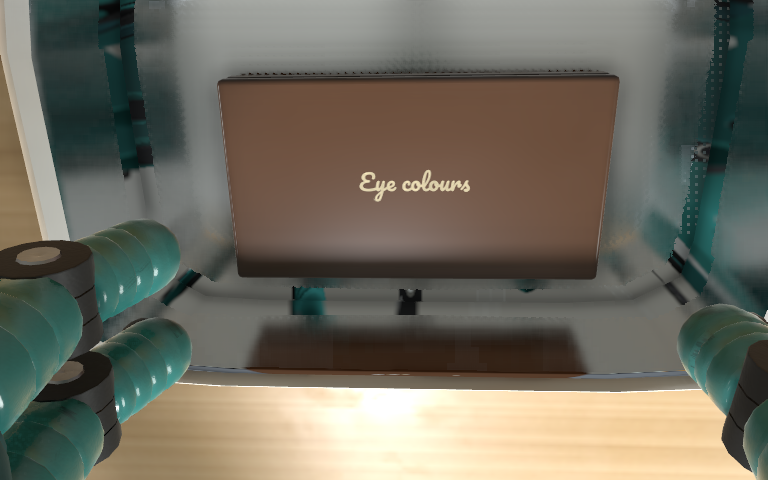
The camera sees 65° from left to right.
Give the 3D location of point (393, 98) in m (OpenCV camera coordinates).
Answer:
(0.003, -0.045, 0.190)

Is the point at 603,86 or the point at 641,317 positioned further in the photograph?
the point at 641,317

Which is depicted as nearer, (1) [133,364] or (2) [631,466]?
(1) [133,364]

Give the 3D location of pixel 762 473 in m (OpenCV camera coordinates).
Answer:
(0.057, 0.035, 0.090)

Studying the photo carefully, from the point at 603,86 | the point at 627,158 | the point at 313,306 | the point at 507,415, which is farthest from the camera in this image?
the point at 507,415

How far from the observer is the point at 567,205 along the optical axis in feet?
0.656

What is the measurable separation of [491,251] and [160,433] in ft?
0.621

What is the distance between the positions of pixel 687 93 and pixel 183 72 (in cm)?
17.0

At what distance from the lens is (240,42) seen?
0.659ft

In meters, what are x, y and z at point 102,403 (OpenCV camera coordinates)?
(-0.051, 0.029, 0.108)

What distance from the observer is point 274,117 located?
0.194 m

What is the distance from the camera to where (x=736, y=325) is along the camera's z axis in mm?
114

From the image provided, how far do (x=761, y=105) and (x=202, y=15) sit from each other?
17.6 centimetres

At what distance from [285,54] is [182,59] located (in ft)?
0.117

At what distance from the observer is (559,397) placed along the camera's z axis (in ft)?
0.889

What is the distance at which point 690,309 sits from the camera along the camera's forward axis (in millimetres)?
205

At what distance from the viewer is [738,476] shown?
282mm

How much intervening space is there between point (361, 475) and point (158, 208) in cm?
16.2

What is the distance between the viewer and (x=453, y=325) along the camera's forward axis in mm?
214

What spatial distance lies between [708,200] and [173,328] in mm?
179

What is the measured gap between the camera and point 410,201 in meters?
0.202

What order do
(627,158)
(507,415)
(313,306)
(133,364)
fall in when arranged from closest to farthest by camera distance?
(133,364) → (627,158) → (313,306) → (507,415)
